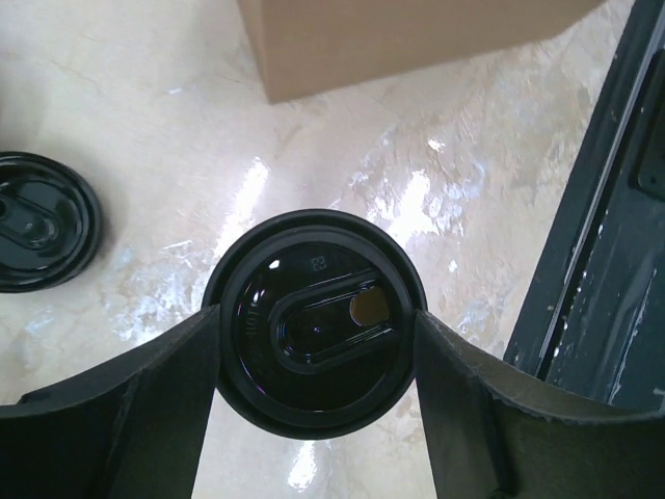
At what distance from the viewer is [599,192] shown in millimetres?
354

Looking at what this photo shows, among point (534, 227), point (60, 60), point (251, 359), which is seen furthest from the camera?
point (534, 227)

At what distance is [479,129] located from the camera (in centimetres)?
33.8

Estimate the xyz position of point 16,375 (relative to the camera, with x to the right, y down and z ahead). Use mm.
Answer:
(-228, 87, 282)

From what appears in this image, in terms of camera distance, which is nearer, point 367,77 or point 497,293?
point 367,77

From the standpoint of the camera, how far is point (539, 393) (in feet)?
0.25

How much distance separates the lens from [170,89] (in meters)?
0.30

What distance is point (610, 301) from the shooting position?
0.35 meters

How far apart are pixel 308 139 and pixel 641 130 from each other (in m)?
0.30

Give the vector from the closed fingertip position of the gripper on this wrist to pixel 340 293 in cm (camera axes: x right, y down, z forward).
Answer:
(0.9, -0.9, 0.6)

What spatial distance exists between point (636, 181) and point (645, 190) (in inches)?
0.45

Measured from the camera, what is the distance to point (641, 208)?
35.5 cm

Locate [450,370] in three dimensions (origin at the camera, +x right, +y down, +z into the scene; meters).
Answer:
(0.027, 0.029, 0.099)

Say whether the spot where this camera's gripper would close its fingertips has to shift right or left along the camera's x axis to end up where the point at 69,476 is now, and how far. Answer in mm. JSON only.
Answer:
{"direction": "left", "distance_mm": 34}

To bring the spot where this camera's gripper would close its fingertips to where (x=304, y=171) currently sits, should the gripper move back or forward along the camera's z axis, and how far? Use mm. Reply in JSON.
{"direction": "forward", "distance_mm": 167}

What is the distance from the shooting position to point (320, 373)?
154 mm

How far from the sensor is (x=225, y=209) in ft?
1.00

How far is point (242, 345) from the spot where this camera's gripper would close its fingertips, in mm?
30

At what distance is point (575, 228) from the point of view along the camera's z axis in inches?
13.83

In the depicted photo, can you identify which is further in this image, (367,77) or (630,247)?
(630,247)

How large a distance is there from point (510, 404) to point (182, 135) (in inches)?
11.69

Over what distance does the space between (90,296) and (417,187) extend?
0.853 feet

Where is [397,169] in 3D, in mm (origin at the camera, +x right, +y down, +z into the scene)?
(47, -67, 326)

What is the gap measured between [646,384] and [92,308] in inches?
18.03

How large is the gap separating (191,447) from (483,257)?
0.28 m

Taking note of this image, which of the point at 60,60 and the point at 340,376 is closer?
the point at 340,376

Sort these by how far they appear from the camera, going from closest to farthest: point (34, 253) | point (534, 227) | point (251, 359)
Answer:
point (251, 359) < point (34, 253) < point (534, 227)
